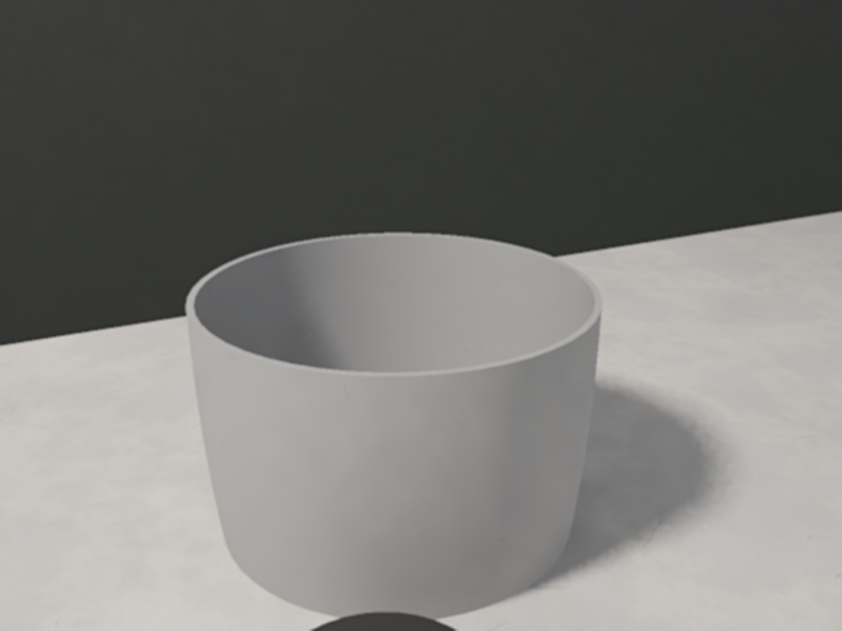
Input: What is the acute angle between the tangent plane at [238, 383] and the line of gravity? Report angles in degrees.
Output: roughly 0 deg
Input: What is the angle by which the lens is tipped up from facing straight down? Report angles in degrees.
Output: roughly 69 deg
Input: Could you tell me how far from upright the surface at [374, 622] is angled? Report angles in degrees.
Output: roughly 90 deg
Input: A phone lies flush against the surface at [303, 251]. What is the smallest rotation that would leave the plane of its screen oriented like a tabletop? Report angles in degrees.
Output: roughly 89 deg
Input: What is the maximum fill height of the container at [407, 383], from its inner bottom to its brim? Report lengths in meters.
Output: roughly 0.07 meters
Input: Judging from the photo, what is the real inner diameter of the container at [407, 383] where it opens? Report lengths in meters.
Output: roughly 0.12 meters
